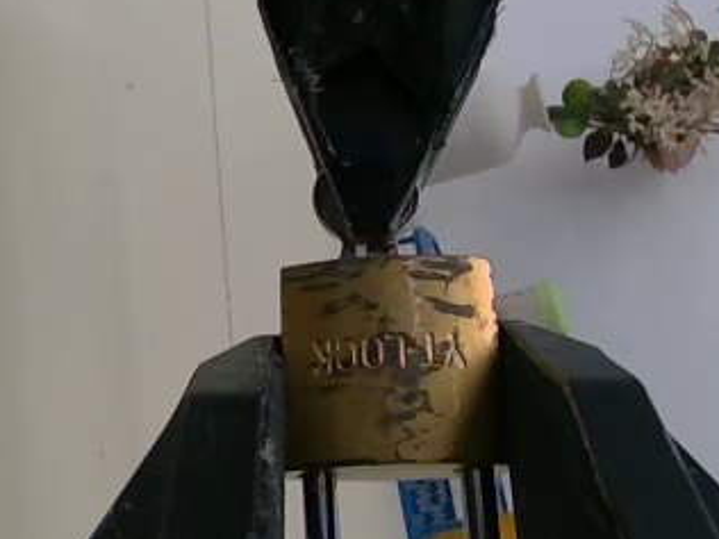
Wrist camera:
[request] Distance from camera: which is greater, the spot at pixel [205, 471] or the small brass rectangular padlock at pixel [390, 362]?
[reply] The small brass rectangular padlock at pixel [390, 362].
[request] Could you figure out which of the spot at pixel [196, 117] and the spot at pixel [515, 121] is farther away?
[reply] The spot at pixel [515, 121].
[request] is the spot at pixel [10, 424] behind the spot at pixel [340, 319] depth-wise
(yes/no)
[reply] Yes.
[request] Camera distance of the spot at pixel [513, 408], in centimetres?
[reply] About 9.4 centimetres.
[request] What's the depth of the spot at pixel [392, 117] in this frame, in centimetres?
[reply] About 10.4 centimetres.
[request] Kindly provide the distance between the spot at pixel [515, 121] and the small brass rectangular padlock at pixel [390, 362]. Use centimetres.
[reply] About 60.7 centimetres.
